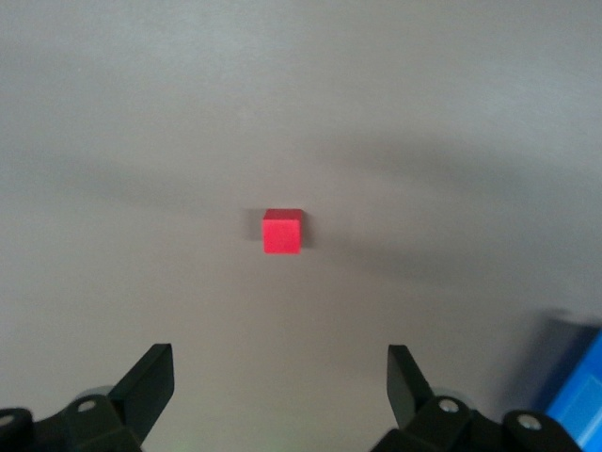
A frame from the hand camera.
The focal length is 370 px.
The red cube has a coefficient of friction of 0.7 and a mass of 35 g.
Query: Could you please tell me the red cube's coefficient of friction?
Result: The red cube's coefficient of friction is 0.7.
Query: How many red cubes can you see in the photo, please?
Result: Just one
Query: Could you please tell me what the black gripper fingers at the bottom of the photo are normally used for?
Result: Grasping and holding objects
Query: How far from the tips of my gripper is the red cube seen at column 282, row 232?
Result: 0.184 meters.
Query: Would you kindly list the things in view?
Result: Red cube, blue object, two black gripper fingers, grey surface
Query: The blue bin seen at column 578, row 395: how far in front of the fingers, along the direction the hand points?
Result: 0.194 meters.
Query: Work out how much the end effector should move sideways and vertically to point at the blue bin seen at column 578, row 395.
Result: 0.289 meters right / 0.124 meters down.
